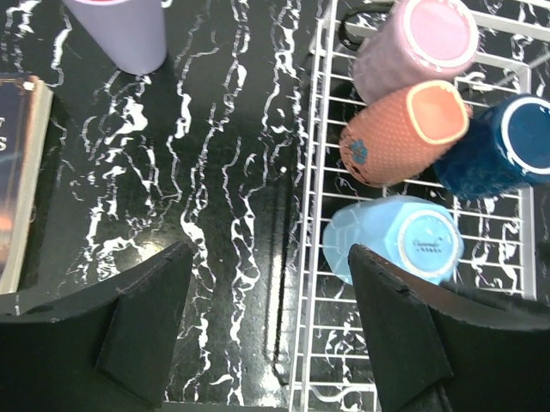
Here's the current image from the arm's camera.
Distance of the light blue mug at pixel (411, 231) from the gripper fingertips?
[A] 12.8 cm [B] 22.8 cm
[A]
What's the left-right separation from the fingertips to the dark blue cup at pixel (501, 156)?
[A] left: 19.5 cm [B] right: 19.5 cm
[B]
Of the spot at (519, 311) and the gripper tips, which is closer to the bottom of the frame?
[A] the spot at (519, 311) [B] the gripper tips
[A]
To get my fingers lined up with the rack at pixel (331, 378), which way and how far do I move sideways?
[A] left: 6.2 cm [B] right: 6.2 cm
[B]
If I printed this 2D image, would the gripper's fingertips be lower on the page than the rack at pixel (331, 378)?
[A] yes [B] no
[B]
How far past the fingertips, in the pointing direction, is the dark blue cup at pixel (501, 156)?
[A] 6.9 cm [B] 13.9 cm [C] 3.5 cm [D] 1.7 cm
[B]
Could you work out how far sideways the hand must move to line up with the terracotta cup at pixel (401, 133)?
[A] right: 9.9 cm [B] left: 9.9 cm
[A]
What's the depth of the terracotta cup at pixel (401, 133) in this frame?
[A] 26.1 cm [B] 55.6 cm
[A]
